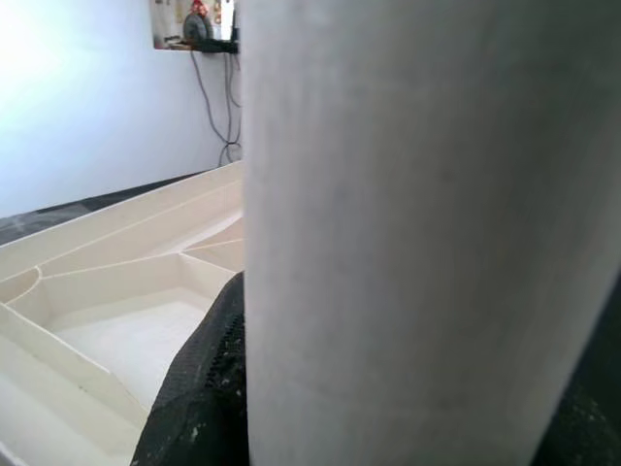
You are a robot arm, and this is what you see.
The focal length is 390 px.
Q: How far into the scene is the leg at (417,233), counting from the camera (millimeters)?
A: approximately 43 millimeters
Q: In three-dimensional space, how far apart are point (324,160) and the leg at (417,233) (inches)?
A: approximately 0.5 inches
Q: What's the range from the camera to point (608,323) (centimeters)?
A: approximately 7.2 centimeters
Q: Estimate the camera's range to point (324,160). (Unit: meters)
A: approximately 0.044 meters
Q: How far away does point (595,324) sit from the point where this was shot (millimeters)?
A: approximately 63 millimeters
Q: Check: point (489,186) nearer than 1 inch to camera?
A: no
